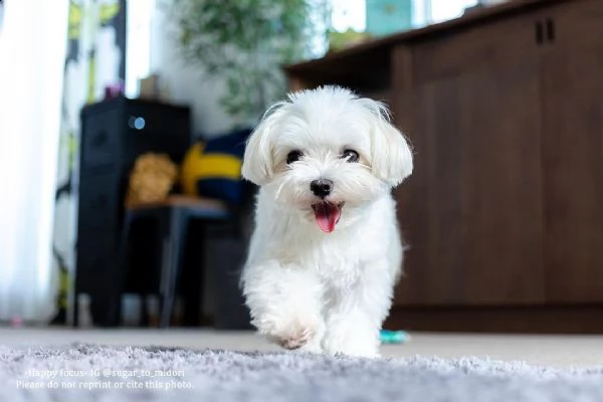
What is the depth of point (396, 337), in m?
2.400
